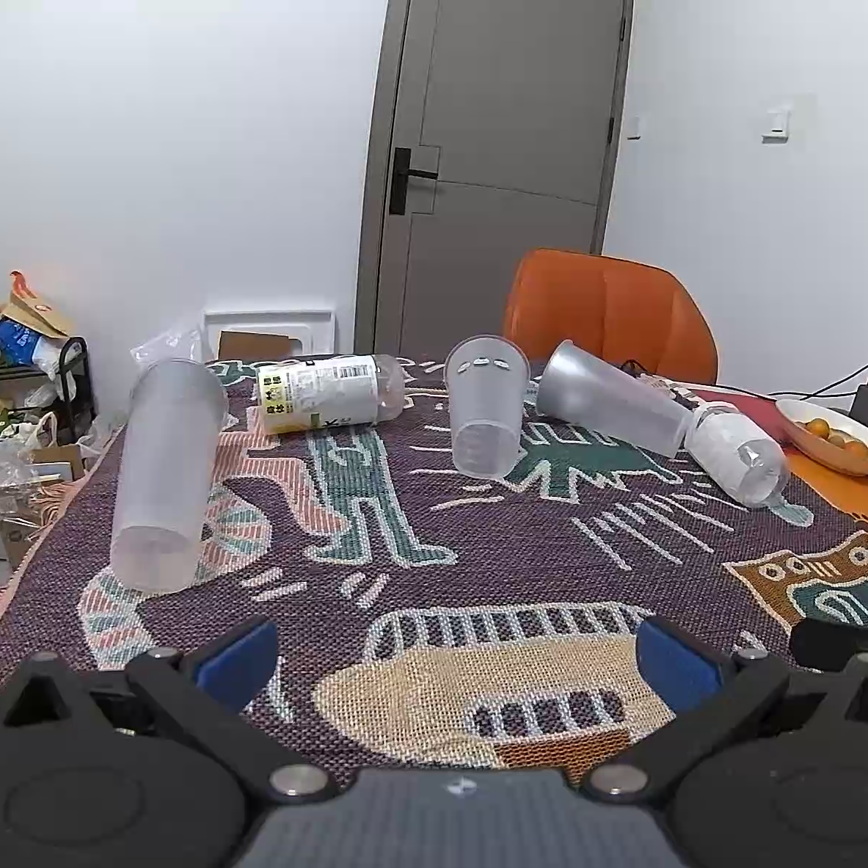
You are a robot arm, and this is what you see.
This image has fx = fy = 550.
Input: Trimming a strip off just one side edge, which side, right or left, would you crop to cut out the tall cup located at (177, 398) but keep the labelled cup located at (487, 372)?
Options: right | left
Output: left
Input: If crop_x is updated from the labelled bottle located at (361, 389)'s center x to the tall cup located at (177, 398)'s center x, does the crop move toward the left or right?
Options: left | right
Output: left
